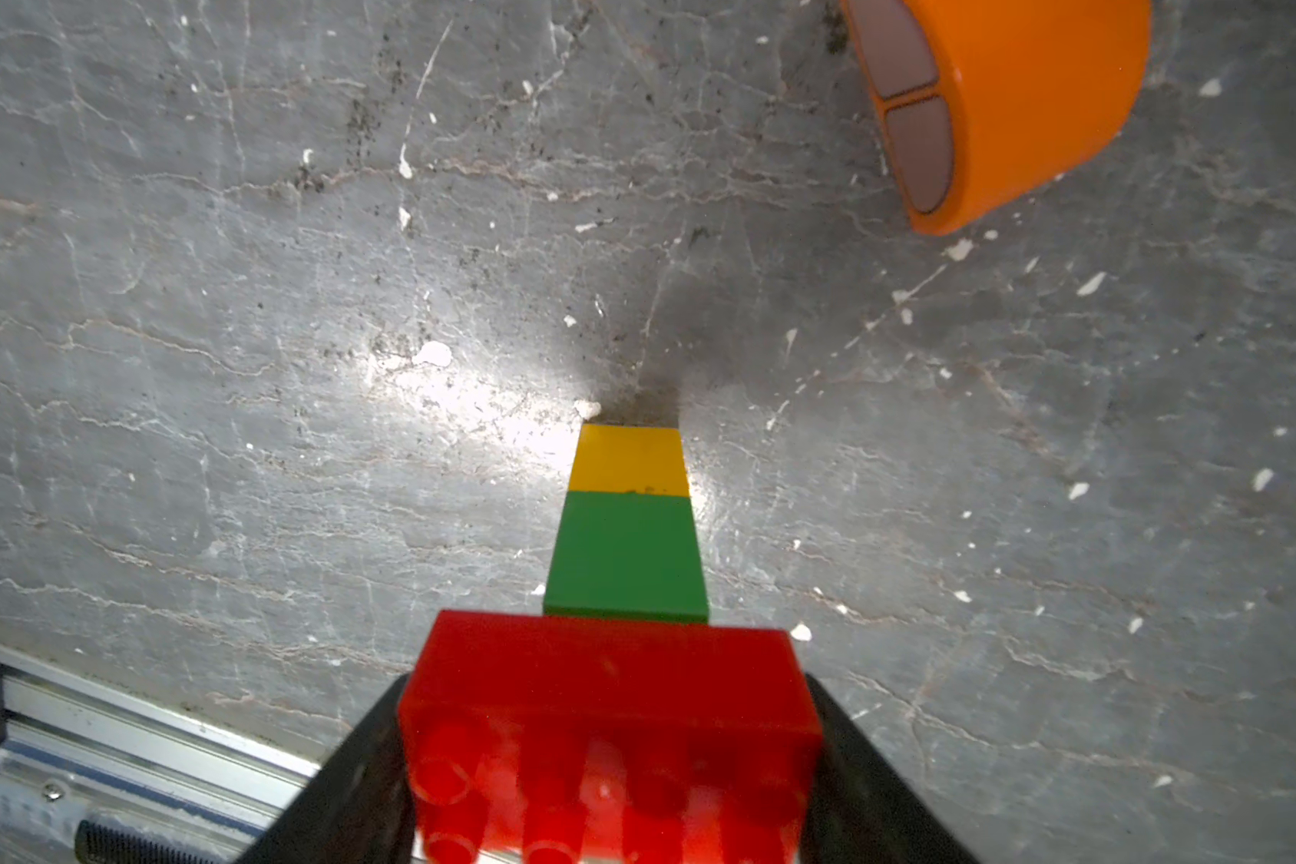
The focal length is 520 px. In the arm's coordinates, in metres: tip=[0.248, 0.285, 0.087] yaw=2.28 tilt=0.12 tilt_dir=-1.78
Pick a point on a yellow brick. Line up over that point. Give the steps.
Yellow brick: pixel (625, 458)
Going straight down, the gripper lands at: (614, 699)
Error right in the picture ≈ -0.001 m
Error up in the picture ≈ 0.016 m
Picture right, in the arm's axes = (cos(yaw), sin(yaw)) = (cos(2.28), sin(2.28)) = (-0.651, 0.759)
Picture up, in the arm's axes = (-sin(yaw), cos(yaw)) = (-0.759, -0.651)
Move = error right × picture right + error up × picture up = -0.001 × (-0.651, 0.759) + 0.016 × (-0.759, -0.651) = (-0.011, -0.011) m
Goal = tip + move = (0.248, 0.285) + (-0.011, -0.011) = (0.237, 0.274) m
Length of the move = √((-0.011)² + (-0.011)²) = 0.016 m
Lined up before moving (within 0.02 m)? 0.016 < 0.02, so yes
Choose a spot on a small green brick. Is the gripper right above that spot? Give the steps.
Small green brick: pixel (625, 561)
Going straight down, the gripper lands at: (614, 699)
Error right in the picture ≈ 0.000 m
Error up in the picture ≈ 0.013 m
Picture right, in the arm's axes = (cos(yaw), sin(yaw)) = (cos(2.28), sin(2.28)) = (-0.651, 0.759)
Picture up, in the arm's axes = (-sin(yaw), cos(yaw)) = (-0.759, -0.651)
Move = error right × picture right + error up × picture up = 0.000 × (-0.651, 0.759) + 0.013 × (-0.759, -0.651) = (-0.010, -0.008) m
Goal = tip + move = (0.248, 0.285) + (-0.010, -0.008) = (0.238, 0.277) m
Length of the move = √((-0.010)² + (-0.008)²) = 0.013 m
Lined up (within 0.02 m)? 0.013 < 0.02, so yes
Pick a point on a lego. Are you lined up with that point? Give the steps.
Lego: pixel (630, 740)
Going straight down, the gripper lands at: (614, 699)
Error right in the picture ≈ 0.003 m
Error up in the picture ≈ 0.010 m, ignoring height (the point only appears below the landing spot because of the viewpoint)
Picture right, in the arm's axes = (cos(yaw), sin(yaw)) = (cos(2.28), sin(2.28)) = (-0.651, 0.759)
Picture up, in the arm's axes = (-sin(yaw), cos(yaw)) = (-0.759, -0.651)
Move = error right × picture right + error up × picture up = 0.003 × (-0.651, 0.759) + 0.010 × (-0.759, -0.651) = (-0.010, -0.004) m
Goal = tip + move = (0.248, 0.285) + (-0.010, -0.004) = (0.238, 0.281) m
Length of the move = √((-0.010)² + (-0.004)²) = 0.011 m
Lined up (within 0.02 m)? 0.011 < 0.02, so yes
